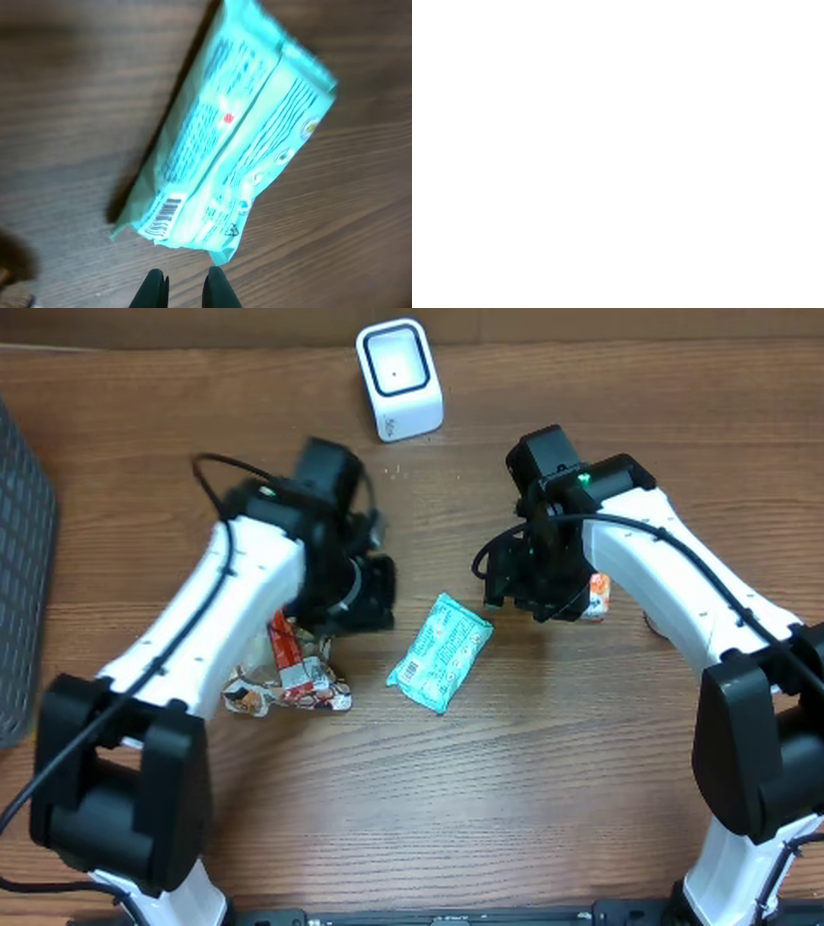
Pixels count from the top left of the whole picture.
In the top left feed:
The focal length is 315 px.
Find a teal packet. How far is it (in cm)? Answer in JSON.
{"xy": [228, 145], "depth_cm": 14.8}
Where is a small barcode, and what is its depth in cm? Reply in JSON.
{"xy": [165, 214], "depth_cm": 15.8}
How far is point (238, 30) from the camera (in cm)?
12.9
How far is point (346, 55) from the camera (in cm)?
17.7
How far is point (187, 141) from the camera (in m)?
0.145
